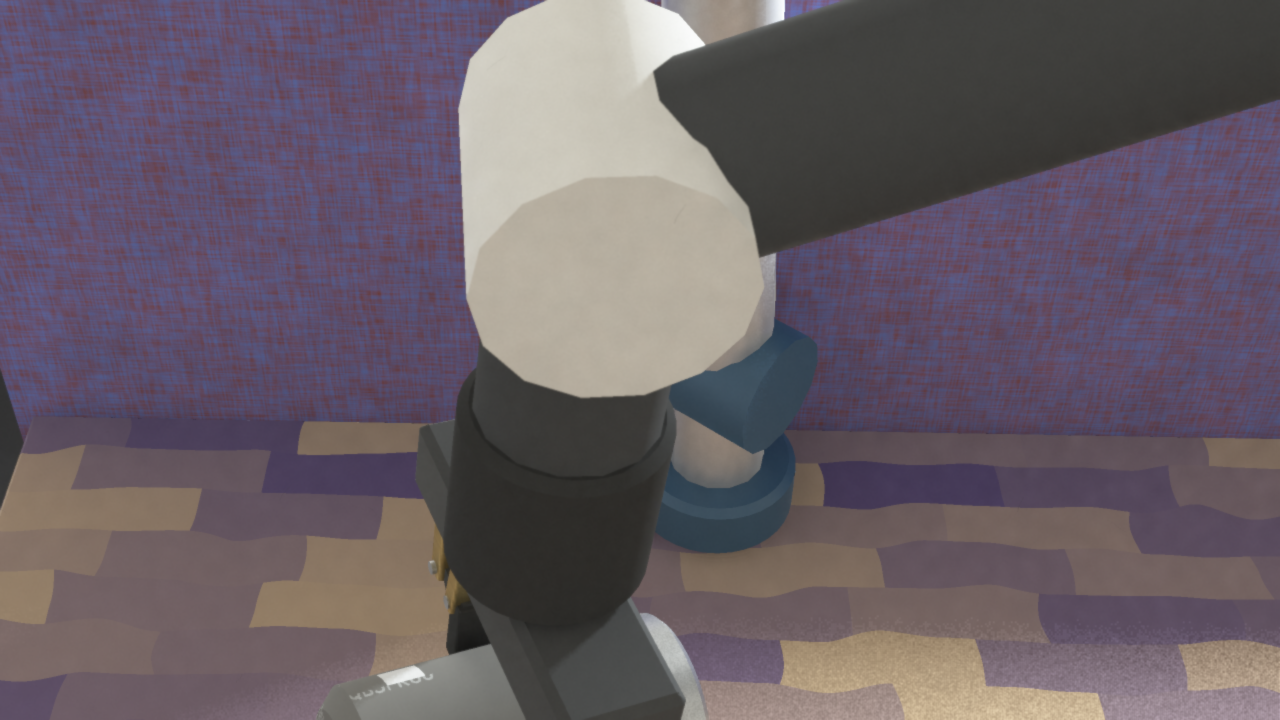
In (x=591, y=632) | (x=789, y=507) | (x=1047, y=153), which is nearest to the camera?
(x=1047, y=153)

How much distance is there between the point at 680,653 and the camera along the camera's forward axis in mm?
550

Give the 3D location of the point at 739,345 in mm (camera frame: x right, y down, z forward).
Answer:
(48, -7, 827)

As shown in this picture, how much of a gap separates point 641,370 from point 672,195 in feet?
0.166

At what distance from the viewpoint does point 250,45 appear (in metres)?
0.806

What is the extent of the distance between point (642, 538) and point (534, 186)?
0.430 feet

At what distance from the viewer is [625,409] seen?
1.376ft

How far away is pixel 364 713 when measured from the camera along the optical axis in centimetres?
51.4

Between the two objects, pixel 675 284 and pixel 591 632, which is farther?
pixel 591 632

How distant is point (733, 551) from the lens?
0.910m

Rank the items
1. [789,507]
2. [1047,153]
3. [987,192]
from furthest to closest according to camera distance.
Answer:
1. [789,507]
2. [987,192]
3. [1047,153]

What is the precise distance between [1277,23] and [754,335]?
0.479m

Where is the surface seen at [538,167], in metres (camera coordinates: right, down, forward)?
(-0.021, -0.040, 0.363)

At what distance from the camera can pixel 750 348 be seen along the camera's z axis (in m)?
0.833

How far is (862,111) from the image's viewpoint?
36.9 cm

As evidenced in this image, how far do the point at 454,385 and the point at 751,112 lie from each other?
1.985 ft

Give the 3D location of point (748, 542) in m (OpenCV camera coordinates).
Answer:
(0.057, 0.096, 0.909)

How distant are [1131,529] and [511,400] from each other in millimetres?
599

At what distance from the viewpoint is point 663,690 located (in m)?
0.457

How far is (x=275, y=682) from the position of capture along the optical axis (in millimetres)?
848

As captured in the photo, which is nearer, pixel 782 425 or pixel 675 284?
pixel 675 284

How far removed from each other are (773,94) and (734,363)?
468 millimetres
